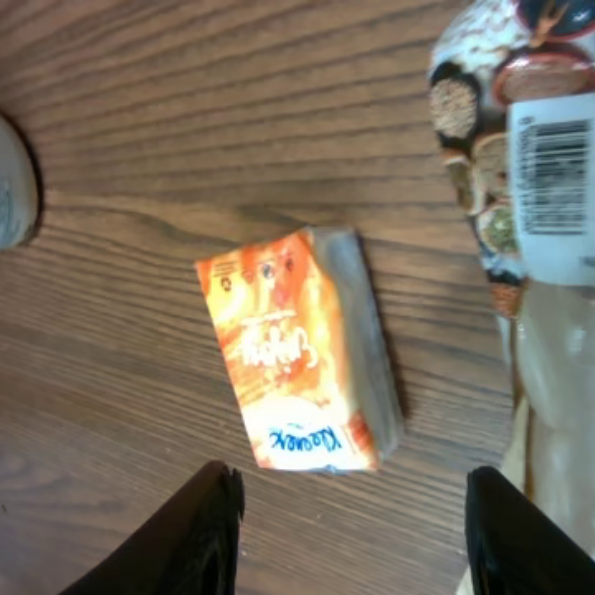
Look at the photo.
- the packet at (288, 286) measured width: 0.051m.
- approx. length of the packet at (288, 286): 0.073m.
